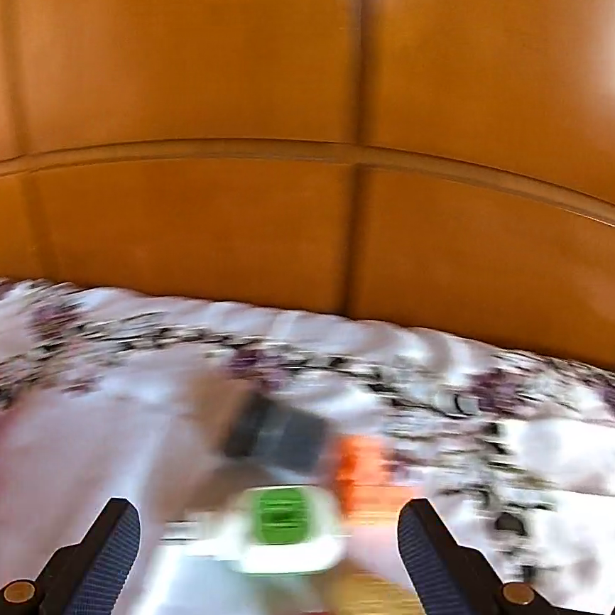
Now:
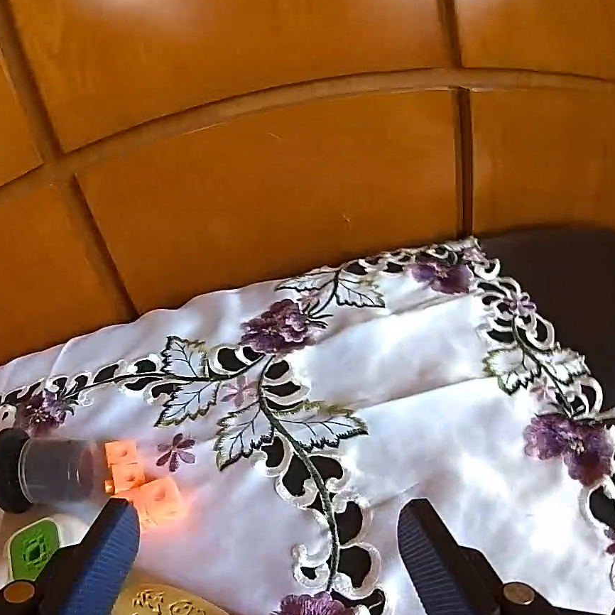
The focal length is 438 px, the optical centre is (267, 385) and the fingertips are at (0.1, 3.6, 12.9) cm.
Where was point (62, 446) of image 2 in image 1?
[318, 421]
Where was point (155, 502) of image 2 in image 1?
[387, 505]
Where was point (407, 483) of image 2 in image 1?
[567, 559]
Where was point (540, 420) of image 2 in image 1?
out of view
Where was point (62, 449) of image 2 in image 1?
[318, 424]
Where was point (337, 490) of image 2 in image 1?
[521, 546]
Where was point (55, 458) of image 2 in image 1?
[309, 430]
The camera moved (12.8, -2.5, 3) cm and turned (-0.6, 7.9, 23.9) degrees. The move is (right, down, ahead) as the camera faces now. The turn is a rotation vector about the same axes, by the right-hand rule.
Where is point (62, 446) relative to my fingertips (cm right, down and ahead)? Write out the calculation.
Match in image 1: (318, 421)
Lens distortion: too large to triangulate
Depth ~ 25.1 cm
Right of the camera ~ -12.8 cm
Down from the camera ~ 3.8 cm
From the fingertips = (right, down, depth) - fingertips = (-12.8, 3.8, 25.1) - (0.1, 3.6, 12.9) = (-12.9, 0.2, 12.2) cm
Is that point where the fingertips would close? no
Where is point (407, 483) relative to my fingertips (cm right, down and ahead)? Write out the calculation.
Match in image 1: (567, 559)
Lens distortion: too large to triangulate
Depth ~ 23.1 cm
Right of the camera ~ 7.8 cm
Down from the camera ~ 5.4 cm
From the fingertips = (right, down, depth) - fingertips = (7.8, 5.4, 23.1) - (0.1, 3.6, 12.9) = (7.7, 1.8, 10.2) cm
Is that point where the fingertips would close? no
